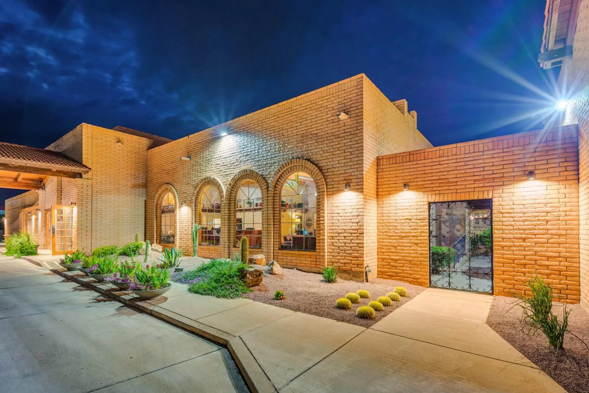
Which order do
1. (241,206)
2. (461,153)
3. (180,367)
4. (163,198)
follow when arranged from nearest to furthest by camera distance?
(180,367) → (461,153) → (241,206) → (163,198)

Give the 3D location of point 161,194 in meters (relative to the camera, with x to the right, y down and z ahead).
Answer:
(-7.57, -0.09, 15.77)

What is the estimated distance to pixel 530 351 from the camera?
375cm

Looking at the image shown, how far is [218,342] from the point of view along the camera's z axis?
4.33 m

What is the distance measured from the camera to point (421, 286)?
7.84 meters

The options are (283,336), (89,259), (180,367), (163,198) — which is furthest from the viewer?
(163,198)

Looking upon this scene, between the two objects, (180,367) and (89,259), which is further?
(89,259)

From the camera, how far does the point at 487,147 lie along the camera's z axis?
7070 millimetres

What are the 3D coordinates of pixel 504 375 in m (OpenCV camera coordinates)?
(2.43, 2.07, 3.21)

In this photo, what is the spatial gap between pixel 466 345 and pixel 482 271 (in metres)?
8.26

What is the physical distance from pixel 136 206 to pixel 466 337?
17.1m

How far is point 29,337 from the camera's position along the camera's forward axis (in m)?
4.56

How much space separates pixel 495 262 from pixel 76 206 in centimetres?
1777

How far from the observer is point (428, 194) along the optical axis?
25.9 feet

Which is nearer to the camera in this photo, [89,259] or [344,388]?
[344,388]

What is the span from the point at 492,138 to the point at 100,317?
9.67m

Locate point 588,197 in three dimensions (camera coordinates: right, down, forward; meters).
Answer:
(5.64, 0.02, 5.31)

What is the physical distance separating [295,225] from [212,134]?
6304 millimetres

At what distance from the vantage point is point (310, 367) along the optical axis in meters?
3.39

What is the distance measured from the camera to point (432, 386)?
3.00 m

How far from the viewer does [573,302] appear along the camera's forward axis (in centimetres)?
598

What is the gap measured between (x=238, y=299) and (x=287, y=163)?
5.20 m

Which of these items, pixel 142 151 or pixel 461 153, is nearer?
pixel 461 153
